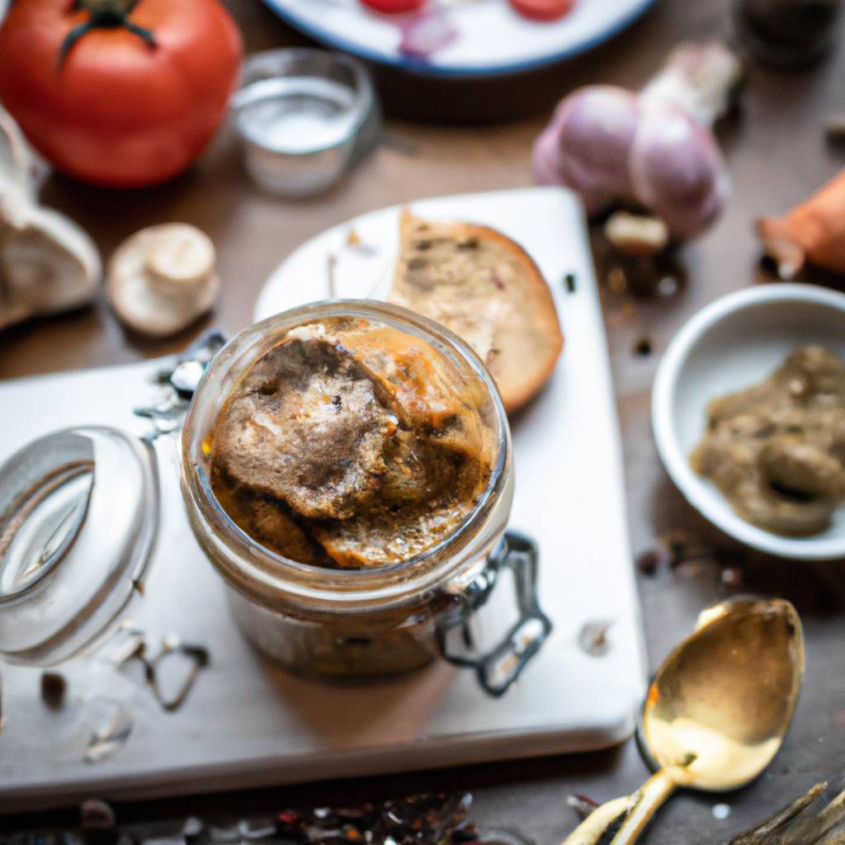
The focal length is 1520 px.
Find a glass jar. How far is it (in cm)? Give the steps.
Position in the image: (353, 597)
Opposite edges: (249, 328), (417, 665)
Apparent size = √((417 − 249)² + (665 − 328)²) = 377 px
Real size ≈ 9.1 cm
Depth = focal length × real size / apparent size = 1520 × 9.1 / 377 = 36.7 cm
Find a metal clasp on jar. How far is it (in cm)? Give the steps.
Position in the image: (516, 636)
Opposite edges: (479, 683), (521, 535)
Apparent size = √((521 − 479)² + (683 − 535)²) = 154 px
Real size ≈ 4.3 cm
Depth = focal length × real size / apparent size = 1520 × 4.3 / 154 = 42.4 cm
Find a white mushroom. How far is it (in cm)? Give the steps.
Position in the image: (163, 278)
Opposite edges: (122, 320), (205, 234)
Apparent size = √((205 − 122)² + (320 − 234)²) = 120 px
Real size ≈ 3.8 cm
Depth = focal length × real size / apparent size = 1520 × 3.8 / 120 = 48.1 cm
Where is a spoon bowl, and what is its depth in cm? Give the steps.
Position in the image: (726, 696)
Opposite edges: (677, 783), (780, 599)
Apparent size = √((780 − 677)² + (783 − 599)²) = 211 px
Real size ≈ 5.9 cm
Depth = focal length × real size / apparent size = 1520 × 5.9 / 211 = 42.5 cm
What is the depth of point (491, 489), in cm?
36.0
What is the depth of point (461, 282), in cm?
44.9
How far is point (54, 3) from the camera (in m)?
0.492
